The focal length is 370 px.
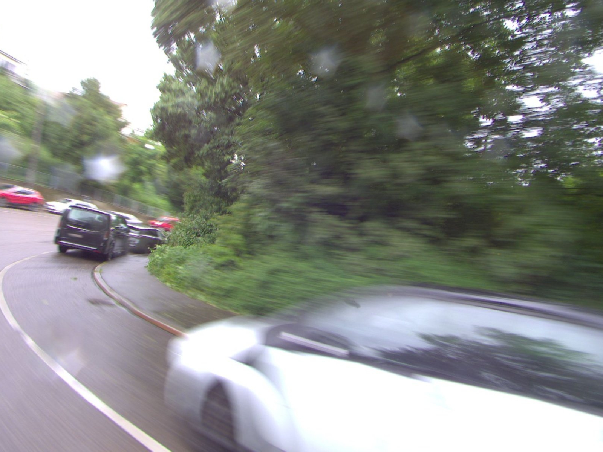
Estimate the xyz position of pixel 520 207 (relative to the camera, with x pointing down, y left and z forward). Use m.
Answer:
(-0.31, -3.83, 6.75)

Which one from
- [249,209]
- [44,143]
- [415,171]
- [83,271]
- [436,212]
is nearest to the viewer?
[415,171]

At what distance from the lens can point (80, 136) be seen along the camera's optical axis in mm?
35801

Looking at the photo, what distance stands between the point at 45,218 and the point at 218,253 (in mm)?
22180

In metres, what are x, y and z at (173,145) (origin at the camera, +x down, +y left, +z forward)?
(-3.92, 6.47, 18.54)

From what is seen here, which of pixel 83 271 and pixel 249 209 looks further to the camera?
pixel 83 271

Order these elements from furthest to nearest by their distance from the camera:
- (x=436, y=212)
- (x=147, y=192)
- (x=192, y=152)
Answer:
1. (x=147, y=192)
2. (x=192, y=152)
3. (x=436, y=212)

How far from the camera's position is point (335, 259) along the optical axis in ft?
23.9

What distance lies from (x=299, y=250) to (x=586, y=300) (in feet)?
16.5

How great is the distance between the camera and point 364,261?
6628 mm

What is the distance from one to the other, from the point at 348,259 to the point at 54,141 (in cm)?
3594

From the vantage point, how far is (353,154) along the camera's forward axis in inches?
287

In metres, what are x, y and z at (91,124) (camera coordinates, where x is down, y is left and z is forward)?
(-9.83, 21.09, 36.46)

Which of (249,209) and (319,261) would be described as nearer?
(319,261)

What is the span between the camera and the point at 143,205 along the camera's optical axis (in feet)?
144

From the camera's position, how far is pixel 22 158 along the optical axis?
107ft

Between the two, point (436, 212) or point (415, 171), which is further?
point (436, 212)

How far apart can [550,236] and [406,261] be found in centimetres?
228

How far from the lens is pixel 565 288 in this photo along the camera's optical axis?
6.83m

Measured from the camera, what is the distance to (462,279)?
6462 millimetres

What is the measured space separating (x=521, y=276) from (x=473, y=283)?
27.3 inches

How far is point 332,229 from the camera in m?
7.32

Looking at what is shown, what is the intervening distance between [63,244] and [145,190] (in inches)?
1489
